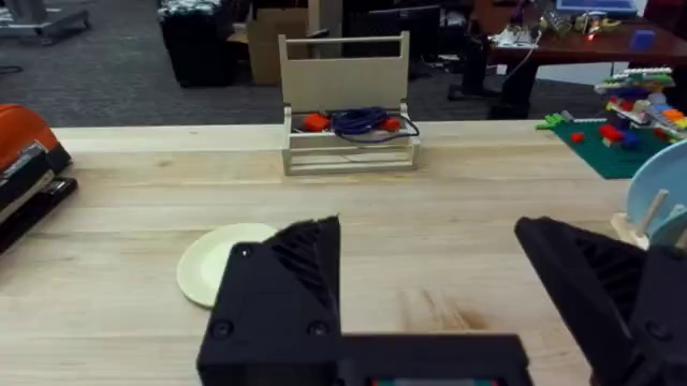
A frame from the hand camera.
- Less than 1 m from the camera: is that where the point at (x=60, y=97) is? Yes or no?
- no
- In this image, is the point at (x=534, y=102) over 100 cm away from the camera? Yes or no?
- yes
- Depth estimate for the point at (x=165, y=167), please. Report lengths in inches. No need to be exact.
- 22 in from the camera.
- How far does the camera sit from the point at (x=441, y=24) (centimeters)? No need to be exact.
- Roughly 332 cm from the viewpoint.
